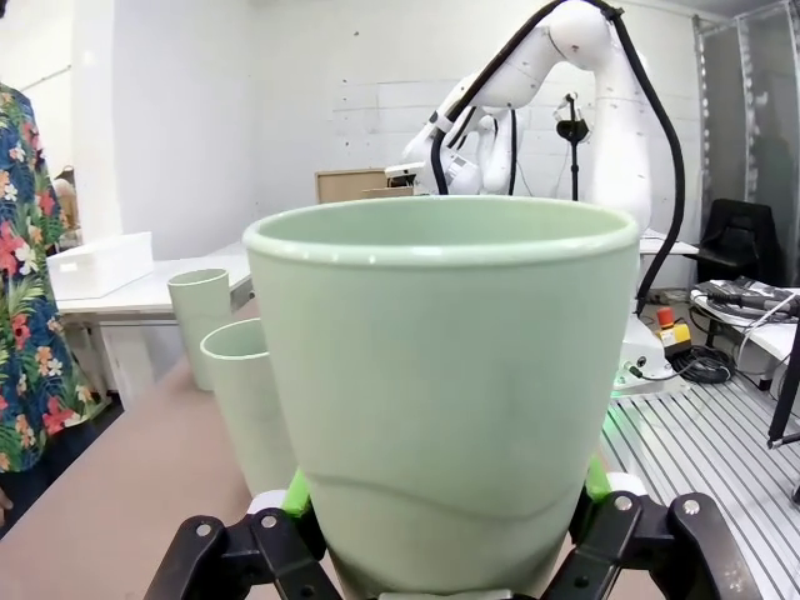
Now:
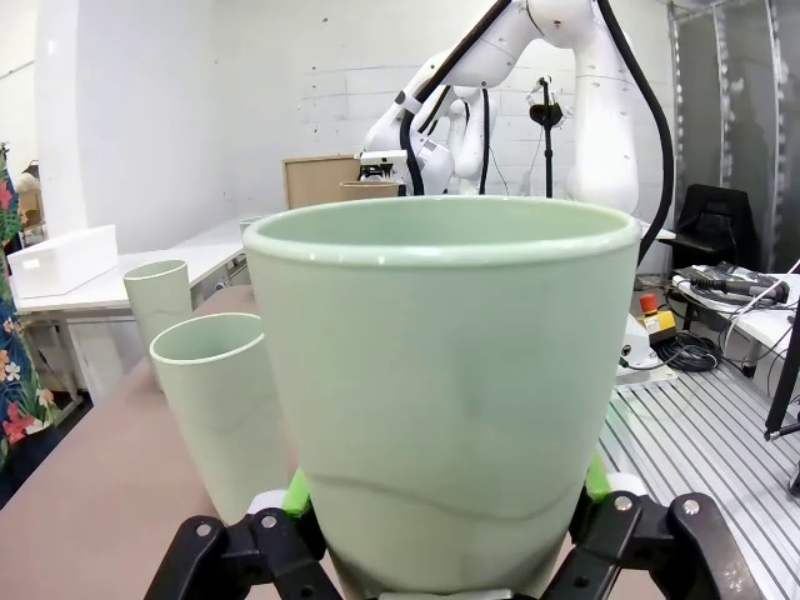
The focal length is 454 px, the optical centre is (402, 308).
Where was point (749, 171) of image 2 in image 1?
[774, 186]
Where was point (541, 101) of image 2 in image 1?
[568, 117]
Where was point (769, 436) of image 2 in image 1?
[771, 445]
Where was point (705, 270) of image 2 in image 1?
[723, 285]
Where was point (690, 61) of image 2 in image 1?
[716, 75]
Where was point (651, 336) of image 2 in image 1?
[667, 349]
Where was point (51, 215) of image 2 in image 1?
[86, 221]
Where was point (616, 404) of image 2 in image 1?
[630, 412]
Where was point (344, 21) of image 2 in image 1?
[374, 35]
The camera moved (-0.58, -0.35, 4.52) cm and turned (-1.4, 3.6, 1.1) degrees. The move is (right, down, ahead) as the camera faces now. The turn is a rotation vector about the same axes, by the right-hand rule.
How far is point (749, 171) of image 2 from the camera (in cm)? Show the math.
Match in image 1: (774, 186)
Lens distortion: too large to triangulate
Estimated depth ≈ 239.2 cm
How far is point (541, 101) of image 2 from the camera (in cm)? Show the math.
Match in image 1: (568, 117)
Lens distortion: too large to triangulate
Estimated depth ≈ 189.1 cm
